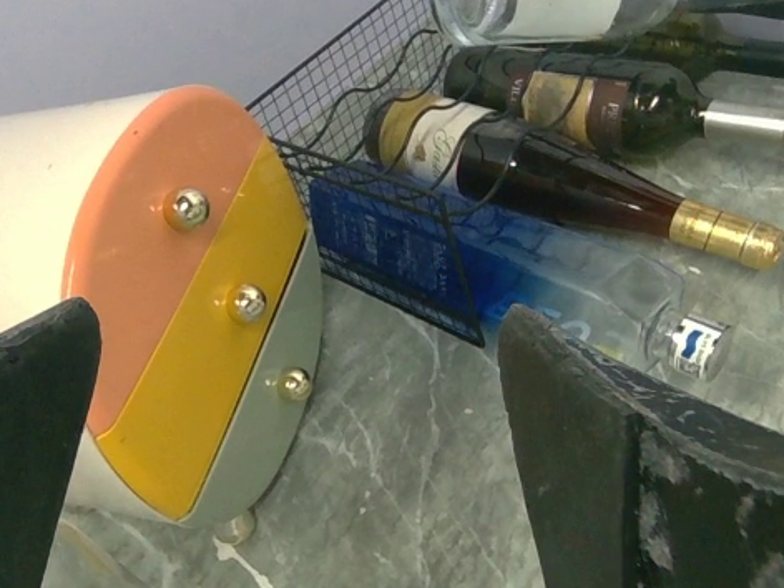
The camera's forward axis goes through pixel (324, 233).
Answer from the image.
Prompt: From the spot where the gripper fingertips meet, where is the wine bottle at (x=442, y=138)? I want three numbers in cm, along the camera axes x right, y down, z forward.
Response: (9.9, -9.2, 41.7)

